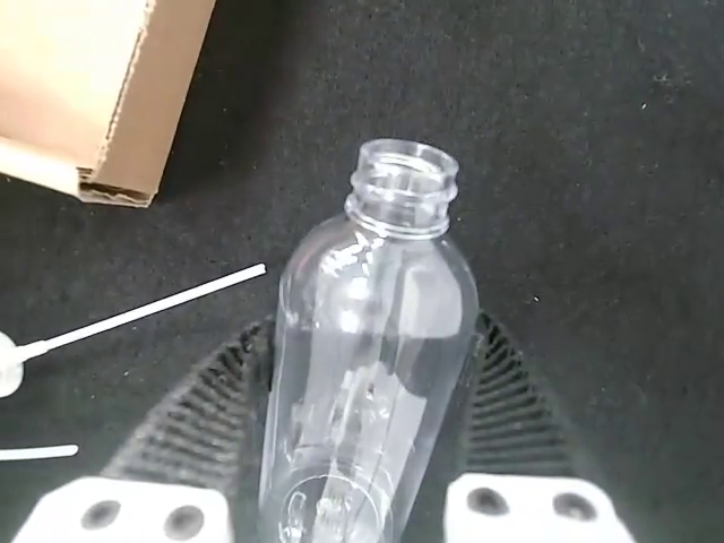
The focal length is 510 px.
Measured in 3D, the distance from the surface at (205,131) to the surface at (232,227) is 3 centimeters.
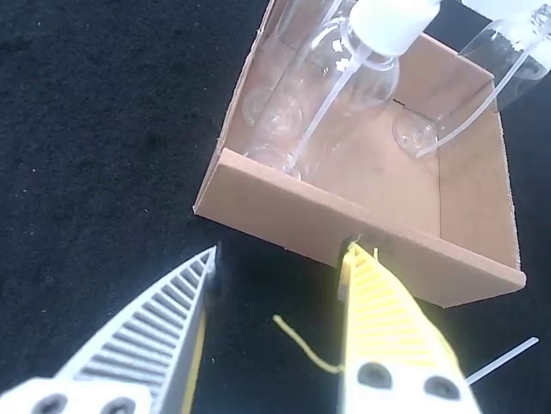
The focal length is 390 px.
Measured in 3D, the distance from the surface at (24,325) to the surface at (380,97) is 16 centimeters.
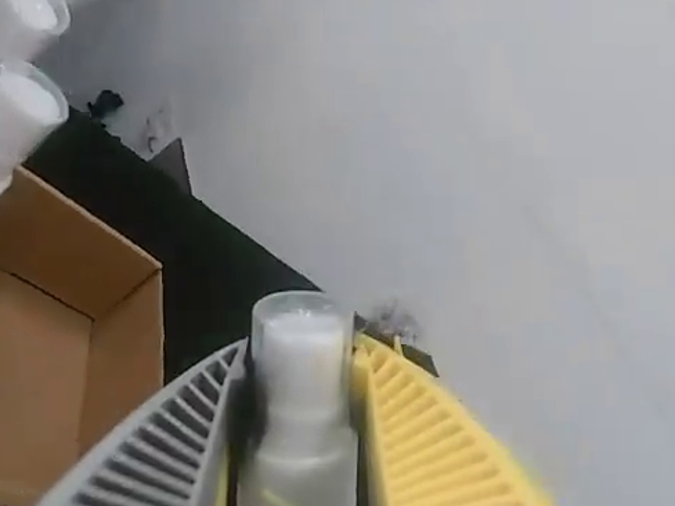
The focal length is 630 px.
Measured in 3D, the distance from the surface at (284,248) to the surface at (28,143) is 104 centimeters.
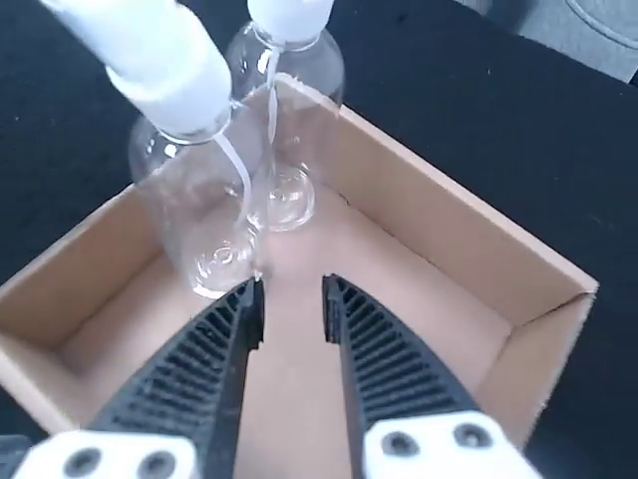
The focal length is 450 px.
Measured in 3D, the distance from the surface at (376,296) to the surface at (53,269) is 13 centimeters.
